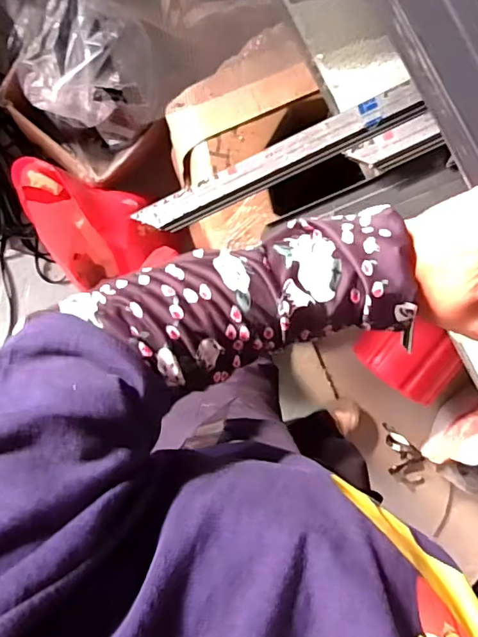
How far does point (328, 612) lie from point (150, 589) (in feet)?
0.257

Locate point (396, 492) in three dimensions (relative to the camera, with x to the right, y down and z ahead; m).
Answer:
(0.436, 0.480, 1.351)

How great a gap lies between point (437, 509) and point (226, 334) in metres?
1.312

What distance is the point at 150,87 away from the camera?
0.962 metres

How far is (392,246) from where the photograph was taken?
282 mm

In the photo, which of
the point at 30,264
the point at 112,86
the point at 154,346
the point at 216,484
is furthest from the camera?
the point at 30,264

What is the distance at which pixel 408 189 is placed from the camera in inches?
21.74

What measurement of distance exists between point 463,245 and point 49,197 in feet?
2.758

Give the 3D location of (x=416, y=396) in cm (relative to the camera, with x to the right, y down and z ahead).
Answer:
(39.9, 17.5, 109.7)

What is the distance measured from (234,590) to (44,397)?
0.120 m

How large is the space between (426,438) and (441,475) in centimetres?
14.5

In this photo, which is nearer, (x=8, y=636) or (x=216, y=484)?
(x=8, y=636)

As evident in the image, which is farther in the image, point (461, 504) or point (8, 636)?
point (461, 504)

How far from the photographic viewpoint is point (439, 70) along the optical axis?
276 millimetres

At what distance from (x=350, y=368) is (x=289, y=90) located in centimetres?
72.9

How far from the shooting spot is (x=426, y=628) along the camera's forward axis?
231 mm

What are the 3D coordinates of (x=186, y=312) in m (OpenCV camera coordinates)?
(-0.030, -0.004, 0.283)

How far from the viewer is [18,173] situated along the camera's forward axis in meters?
0.888

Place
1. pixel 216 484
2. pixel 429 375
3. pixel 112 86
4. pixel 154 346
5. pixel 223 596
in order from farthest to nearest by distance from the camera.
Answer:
1. pixel 429 375
2. pixel 112 86
3. pixel 154 346
4. pixel 216 484
5. pixel 223 596

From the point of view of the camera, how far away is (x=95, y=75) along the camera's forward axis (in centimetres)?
93.4

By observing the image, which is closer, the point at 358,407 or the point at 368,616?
the point at 368,616

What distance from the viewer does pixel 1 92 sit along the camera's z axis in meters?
1.051

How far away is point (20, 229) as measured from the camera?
48.63 inches
